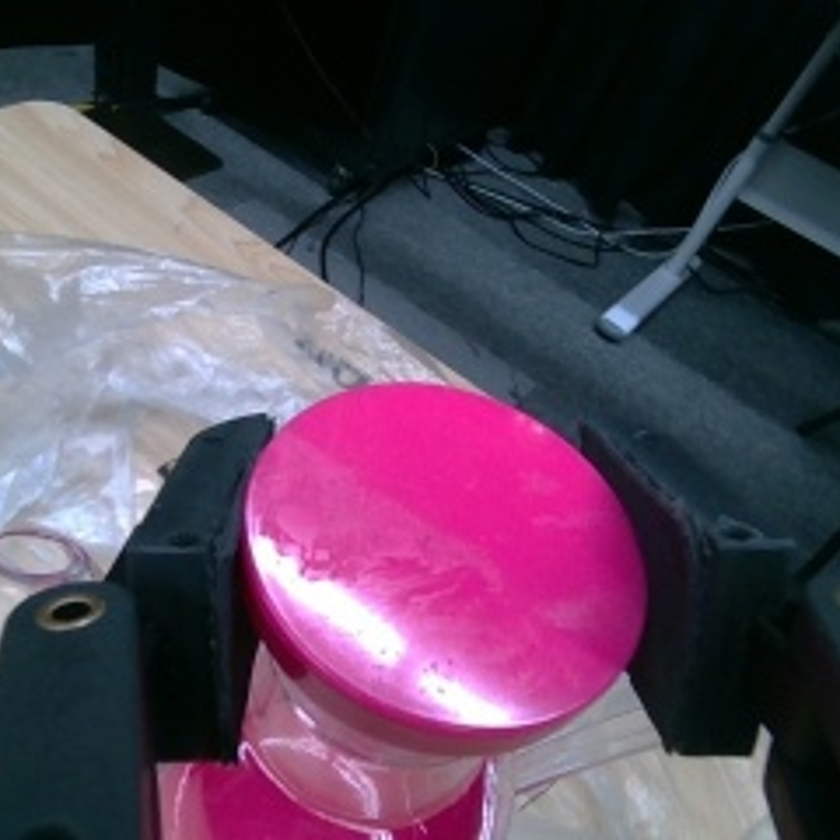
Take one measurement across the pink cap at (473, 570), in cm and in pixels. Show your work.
True size ≈ 4.0 cm
Edge pixels: (250, 570), (642, 570)
Size in pixels = 642 - 250 = 392 px
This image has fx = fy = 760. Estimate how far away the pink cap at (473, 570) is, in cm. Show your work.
Distance = focal length * true size / size in pixels = 760 * 4.0 / 392 = 7.8 cm
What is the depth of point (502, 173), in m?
2.020
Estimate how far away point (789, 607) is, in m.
0.070
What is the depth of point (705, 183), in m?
1.865
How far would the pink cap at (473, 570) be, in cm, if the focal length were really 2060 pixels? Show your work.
Distance = focal length * true size / size in pixels = 2060 * 4.0 / 392 = 21.0 cm
